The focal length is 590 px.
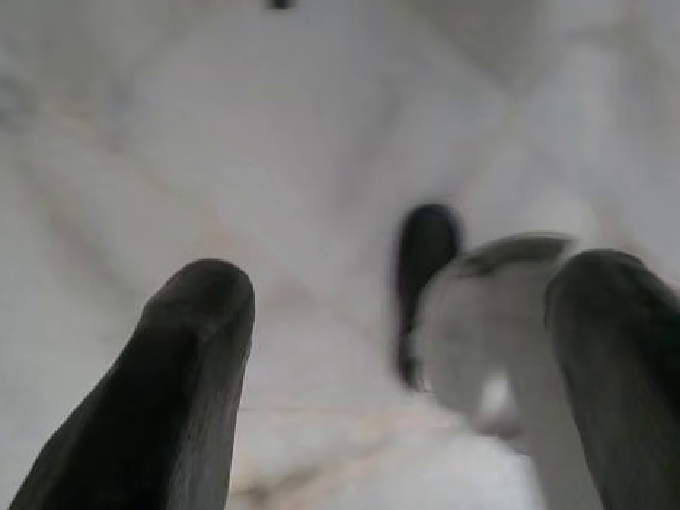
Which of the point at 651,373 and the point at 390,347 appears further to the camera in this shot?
the point at 390,347

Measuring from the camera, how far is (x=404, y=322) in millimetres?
615

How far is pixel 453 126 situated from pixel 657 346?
54.3 centimetres

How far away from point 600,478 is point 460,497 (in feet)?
1.975

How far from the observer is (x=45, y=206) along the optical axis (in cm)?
61.6

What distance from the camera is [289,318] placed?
24.27 inches

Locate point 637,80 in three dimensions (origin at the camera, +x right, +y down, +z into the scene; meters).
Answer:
(0.300, -0.175, 0.585)

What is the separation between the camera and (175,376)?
0.066 metres

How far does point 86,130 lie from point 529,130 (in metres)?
0.448

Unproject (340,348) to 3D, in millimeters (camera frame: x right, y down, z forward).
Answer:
(1, 99, 618)

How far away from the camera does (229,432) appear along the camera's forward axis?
0.291 feet

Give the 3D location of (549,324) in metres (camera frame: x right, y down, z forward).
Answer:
(0.037, 0.012, 0.103)

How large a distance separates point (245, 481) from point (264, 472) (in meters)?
0.023

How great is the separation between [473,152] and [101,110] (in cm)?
37.9

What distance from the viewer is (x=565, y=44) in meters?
0.581

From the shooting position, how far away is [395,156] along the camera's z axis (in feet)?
1.955

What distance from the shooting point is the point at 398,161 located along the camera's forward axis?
596 mm

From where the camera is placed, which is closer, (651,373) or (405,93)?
(651,373)

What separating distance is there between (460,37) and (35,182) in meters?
0.456

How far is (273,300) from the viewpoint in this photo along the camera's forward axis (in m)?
0.615

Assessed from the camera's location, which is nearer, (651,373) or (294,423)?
(651,373)
